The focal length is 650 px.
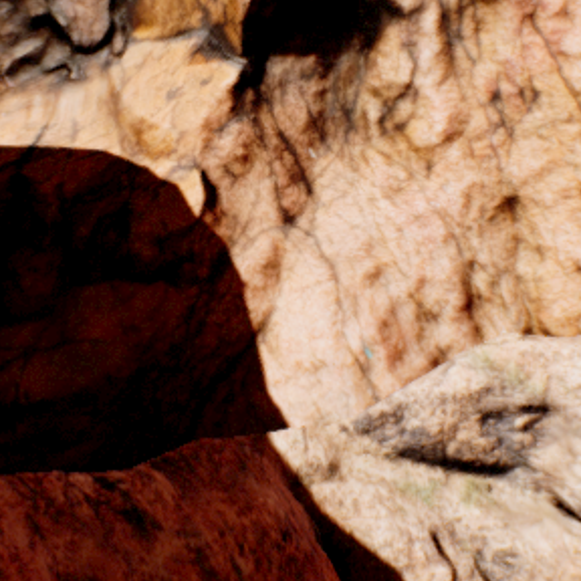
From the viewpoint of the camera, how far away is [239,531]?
643 centimetres

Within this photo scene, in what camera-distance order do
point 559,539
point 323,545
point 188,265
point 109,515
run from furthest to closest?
point 188,265 > point 559,539 > point 323,545 > point 109,515

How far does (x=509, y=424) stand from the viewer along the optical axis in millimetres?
9241

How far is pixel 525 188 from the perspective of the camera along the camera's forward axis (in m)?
12.5

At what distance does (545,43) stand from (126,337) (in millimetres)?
9812

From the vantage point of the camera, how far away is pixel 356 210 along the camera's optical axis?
39.7ft

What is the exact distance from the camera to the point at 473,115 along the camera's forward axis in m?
12.5

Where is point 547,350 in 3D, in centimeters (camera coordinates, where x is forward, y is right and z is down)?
(920, 343, 73)

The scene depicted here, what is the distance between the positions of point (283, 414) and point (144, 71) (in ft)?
23.5

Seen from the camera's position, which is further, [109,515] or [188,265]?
[188,265]

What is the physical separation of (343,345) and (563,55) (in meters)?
7.49

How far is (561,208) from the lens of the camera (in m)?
12.5

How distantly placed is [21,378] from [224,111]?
18.9ft

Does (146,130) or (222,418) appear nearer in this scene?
(222,418)

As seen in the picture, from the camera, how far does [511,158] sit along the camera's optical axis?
12501 millimetres

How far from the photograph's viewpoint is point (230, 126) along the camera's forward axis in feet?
37.6

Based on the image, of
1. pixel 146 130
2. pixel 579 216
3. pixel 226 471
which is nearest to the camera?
pixel 226 471

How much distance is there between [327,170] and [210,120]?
265cm

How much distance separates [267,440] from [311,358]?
6.94 feet

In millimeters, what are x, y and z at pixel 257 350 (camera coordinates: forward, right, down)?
(10260, -550, 865)

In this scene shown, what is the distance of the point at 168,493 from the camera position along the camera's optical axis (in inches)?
257

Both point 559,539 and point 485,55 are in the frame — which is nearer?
point 559,539

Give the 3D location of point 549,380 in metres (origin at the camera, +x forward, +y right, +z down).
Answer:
(9.12, 3.40, 1.12)
